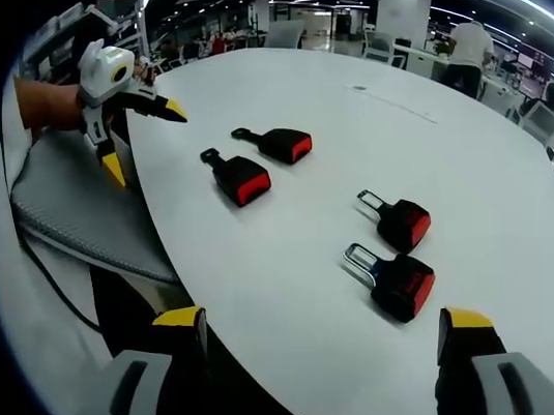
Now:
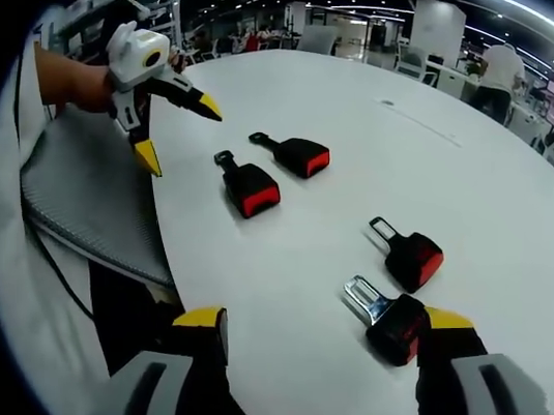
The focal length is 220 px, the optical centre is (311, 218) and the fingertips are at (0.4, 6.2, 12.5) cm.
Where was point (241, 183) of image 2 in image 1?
[232, 175]
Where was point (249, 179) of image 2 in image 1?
[238, 171]
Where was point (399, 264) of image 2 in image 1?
[390, 230]
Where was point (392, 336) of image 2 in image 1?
[395, 292]
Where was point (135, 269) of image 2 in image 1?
[139, 269]
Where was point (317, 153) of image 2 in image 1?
[300, 140]
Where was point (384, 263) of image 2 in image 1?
[376, 230]
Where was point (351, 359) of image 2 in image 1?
[359, 321]
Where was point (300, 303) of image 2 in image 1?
[304, 276]
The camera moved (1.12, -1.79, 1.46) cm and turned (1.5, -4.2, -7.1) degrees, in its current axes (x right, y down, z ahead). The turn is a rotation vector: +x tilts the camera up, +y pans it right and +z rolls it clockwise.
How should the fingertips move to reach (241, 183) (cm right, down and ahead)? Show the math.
Same point in image 1: (232, 175)
Lens distortion: too large to triangulate
Depth by eye: about 24.8 cm
Right of the camera: about -8.3 cm
Down from the camera: about -4.1 cm
From the fingertips = (right, down, depth) - fingertips = (-8.3, -4.1, 24.8) - (0.4, 6.2, 12.5) = (-8.7, -10.3, 12.3) cm
Would closing now pinch that exact spot? no
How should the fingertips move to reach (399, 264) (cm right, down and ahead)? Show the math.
Same point in image 1: (390, 230)
Lens distortion: too large to triangulate
Depth by eye: about 20.2 cm
Right of the camera: about 8.6 cm
Down from the camera: about 4.5 cm
From the fingertips = (right, down, depth) - fingertips = (8.6, 4.5, 20.2) - (0.4, 6.2, 12.5) = (8.2, -1.7, 7.7) cm
Would closing now pinch that exact spot? no
